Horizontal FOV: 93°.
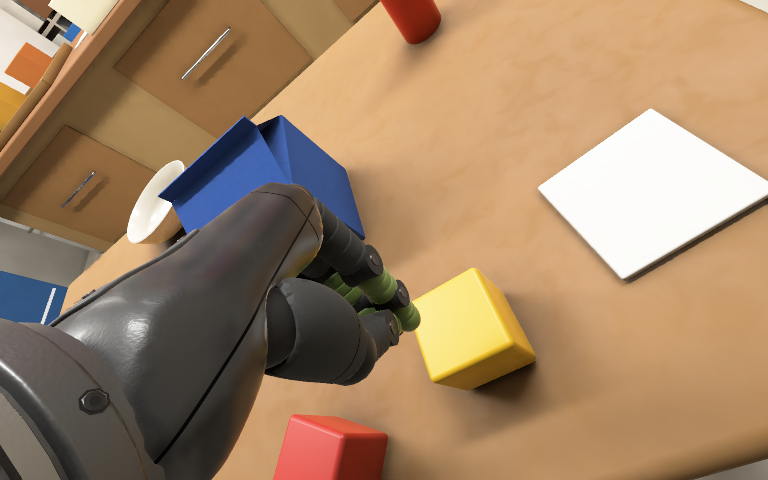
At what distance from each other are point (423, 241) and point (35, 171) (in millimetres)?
3014

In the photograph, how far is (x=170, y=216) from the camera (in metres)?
0.615

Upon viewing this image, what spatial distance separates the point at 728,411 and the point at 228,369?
0.852 ft

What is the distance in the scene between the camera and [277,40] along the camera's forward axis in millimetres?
2083

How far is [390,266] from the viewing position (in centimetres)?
36.9

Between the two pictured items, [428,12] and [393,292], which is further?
[428,12]

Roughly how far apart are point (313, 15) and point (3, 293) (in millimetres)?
2392

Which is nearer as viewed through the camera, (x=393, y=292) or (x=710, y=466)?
(x=393, y=292)

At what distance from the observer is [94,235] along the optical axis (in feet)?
9.238

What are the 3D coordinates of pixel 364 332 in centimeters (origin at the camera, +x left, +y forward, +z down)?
(0.7, 12.6, 3.2)

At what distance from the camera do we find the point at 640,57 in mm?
308

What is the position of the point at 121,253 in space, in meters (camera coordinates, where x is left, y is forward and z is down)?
(0.582, 0.808, 0.030)

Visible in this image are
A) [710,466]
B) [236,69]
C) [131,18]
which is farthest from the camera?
[236,69]

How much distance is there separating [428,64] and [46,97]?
2423mm

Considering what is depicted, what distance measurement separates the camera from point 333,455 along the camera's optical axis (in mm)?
253

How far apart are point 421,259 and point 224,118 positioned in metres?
2.413

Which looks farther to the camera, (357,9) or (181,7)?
(357,9)

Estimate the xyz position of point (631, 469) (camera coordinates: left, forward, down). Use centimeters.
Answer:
(-14.3, 21.1, 13.3)

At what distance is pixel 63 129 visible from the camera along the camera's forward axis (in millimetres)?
2162

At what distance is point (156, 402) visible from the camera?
0.208ft

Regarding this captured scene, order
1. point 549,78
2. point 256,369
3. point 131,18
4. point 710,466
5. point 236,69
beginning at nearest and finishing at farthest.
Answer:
point 256,369, point 710,466, point 549,78, point 131,18, point 236,69

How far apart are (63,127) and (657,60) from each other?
9.392 feet

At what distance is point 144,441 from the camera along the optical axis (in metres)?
0.061
